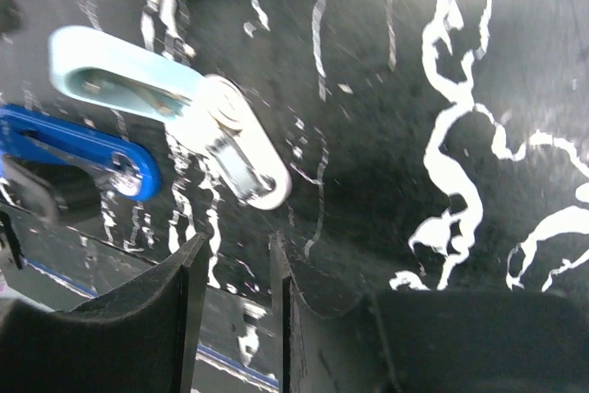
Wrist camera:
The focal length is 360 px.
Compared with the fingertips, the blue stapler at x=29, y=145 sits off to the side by 130 mm to the left.
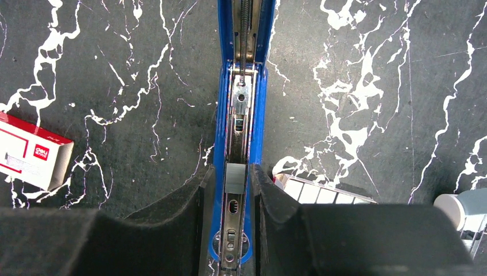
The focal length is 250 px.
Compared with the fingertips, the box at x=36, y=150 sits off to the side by 136 mm to the left.
